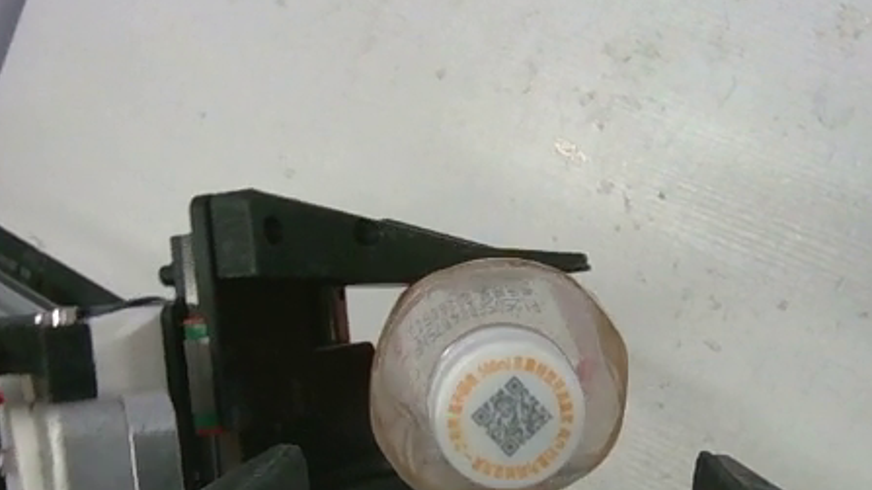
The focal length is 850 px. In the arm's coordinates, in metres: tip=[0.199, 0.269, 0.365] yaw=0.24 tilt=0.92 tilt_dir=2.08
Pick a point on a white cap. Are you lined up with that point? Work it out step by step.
White cap: at (504, 399)
Going straight down, the gripper lands at: (712, 387)
Gap right in the image ≈ -0.002 m
Gap up in the image ≈ 0.010 m
Image right, in the arm's axes = (cos(yaw), sin(yaw)) = (cos(0.24), sin(0.24)) = (0.971, 0.238)
Image up, in the arm's axes = (-sin(yaw), cos(yaw)) = (-0.238, 0.971)
Move = gap right · image right + gap up · image up = -0.002 · (0.971, 0.238) + 0.010 · (-0.238, 0.971) = (-0.004, 0.009) m
New position = tip + move = (0.199, 0.269) + (-0.004, 0.009) = (0.195, 0.278) m
Length of the move = √((-0.004)² + 0.009²) = 0.010 m
Lined up (within 0.02 m)? 0.010 < 0.02, so yes
